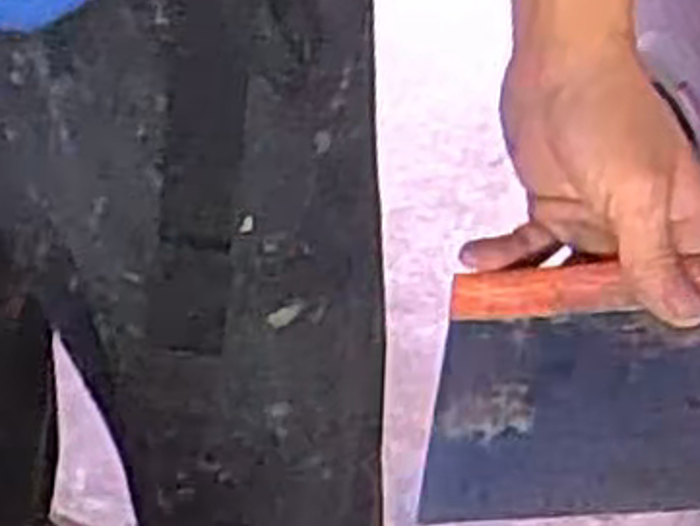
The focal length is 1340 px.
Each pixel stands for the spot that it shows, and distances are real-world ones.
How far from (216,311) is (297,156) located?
9.0 centimetres

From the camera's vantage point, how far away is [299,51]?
58.2 cm

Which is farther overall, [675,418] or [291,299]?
[291,299]

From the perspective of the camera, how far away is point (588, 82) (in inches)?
19.64

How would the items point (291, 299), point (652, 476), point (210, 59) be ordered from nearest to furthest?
point (652, 476), point (210, 59), point (291, 299)

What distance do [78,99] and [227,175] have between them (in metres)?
0.072

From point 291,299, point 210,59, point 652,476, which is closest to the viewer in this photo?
point 652,476

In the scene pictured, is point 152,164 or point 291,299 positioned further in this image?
point 291,299

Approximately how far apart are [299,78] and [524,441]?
0.192 meters

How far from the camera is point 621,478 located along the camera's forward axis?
0.488m

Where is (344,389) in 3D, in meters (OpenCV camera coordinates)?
(-0.003, 0.070, 0.743)

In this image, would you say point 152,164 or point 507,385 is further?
point 152,164

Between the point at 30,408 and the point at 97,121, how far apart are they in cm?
47.1

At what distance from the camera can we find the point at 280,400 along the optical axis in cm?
69.2

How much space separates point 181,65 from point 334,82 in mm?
69

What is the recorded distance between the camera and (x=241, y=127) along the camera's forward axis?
1.934ft

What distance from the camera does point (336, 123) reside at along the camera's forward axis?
0.615 m

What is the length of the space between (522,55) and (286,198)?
0.486ft

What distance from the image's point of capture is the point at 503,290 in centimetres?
52.8

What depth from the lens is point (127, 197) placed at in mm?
616

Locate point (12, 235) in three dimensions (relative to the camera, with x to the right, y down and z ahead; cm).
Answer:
(-17.4, -1.4, 70.4)

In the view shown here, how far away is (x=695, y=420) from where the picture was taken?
1.638 ft

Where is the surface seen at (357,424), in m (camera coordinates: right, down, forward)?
(0.005, 0.094, 0.784)
